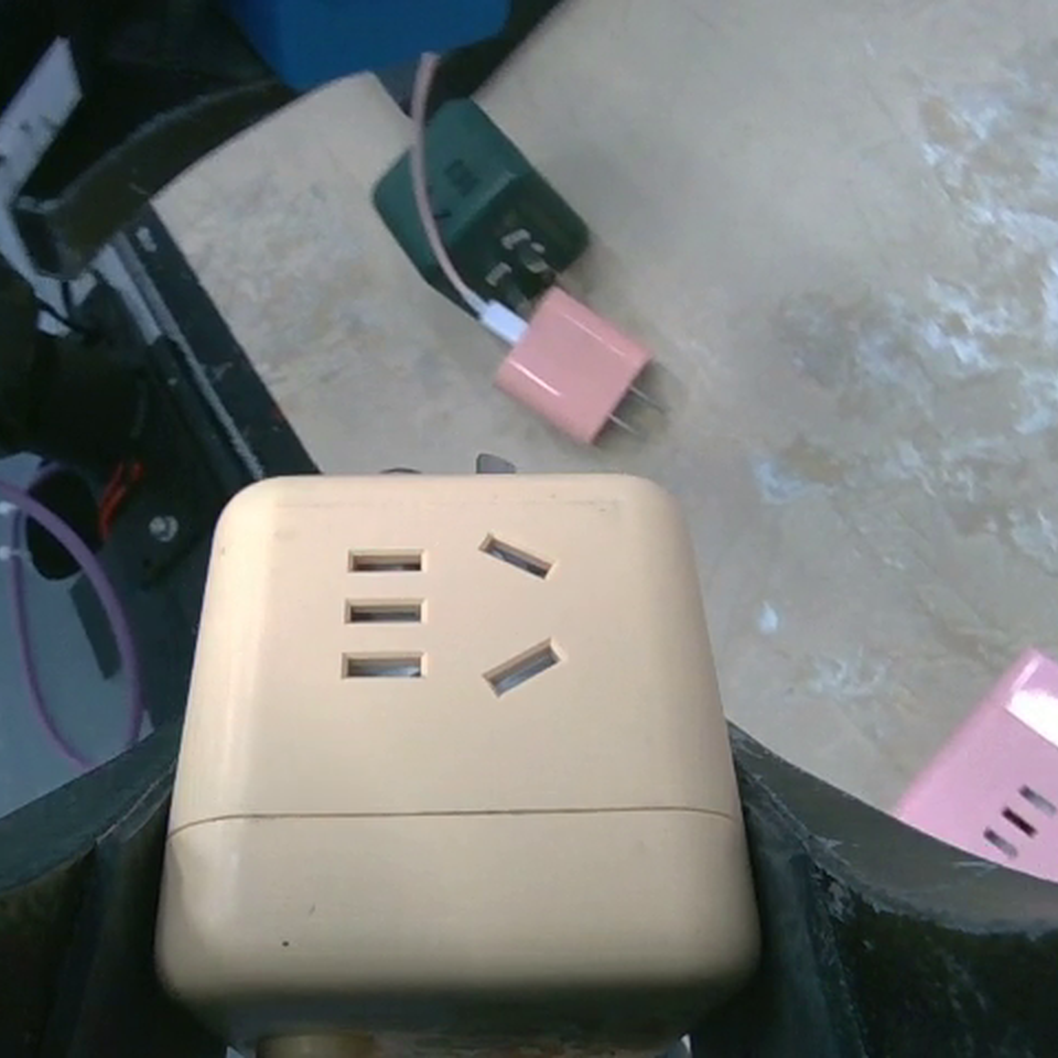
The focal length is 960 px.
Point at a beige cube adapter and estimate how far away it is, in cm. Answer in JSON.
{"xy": [459, 849], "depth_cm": 8.7}
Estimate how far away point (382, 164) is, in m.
0.465
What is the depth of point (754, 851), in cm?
9.6
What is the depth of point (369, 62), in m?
0.218
